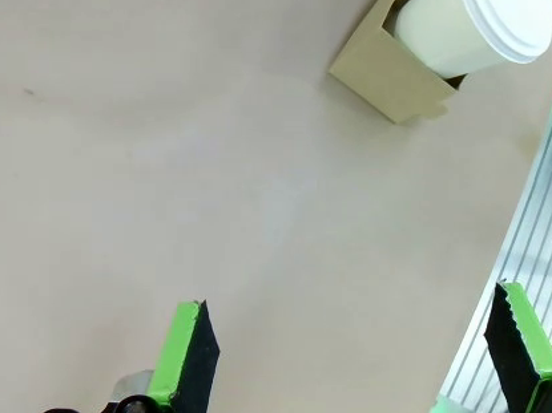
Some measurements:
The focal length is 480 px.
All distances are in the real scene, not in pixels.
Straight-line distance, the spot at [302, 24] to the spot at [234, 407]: 0.330 metres.
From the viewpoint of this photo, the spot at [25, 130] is 0.327 metres away.
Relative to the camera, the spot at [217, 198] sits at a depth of 0.369 metres.
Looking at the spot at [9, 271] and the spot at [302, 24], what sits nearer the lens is the spot at [9, 271].
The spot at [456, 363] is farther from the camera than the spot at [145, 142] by 0.235 metres.
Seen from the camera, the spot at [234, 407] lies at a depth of 0.351 metres.
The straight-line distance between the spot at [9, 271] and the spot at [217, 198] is 0.168 metres.
